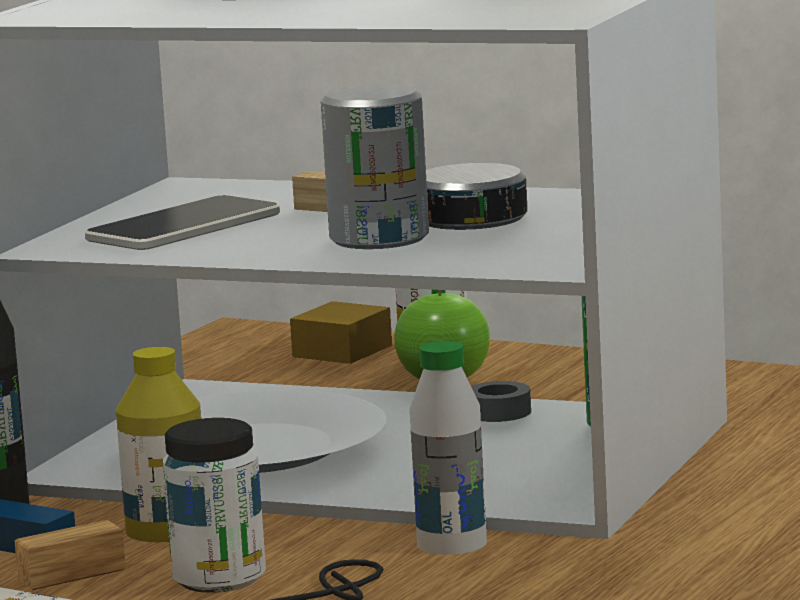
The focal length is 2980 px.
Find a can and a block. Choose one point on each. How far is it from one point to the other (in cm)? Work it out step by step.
Can: pixel (375, 166), depth ≈ 214.9 cm
Block: pixel (70, 554), depth ≈ 204.1 cm
Gap in the image plane ≈ 34.2 cm
Depth gap = 214.9 - 204.1 = 10.8 cm
Distance = √(gap in the image plane² + depth gap²) = √(34.2² + 10.8²) = 35.9 cm
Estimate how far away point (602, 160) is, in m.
2.03
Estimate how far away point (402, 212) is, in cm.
216.2
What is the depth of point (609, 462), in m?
2.07
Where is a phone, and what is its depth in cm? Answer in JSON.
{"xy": [181, 222], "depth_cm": 225.6}
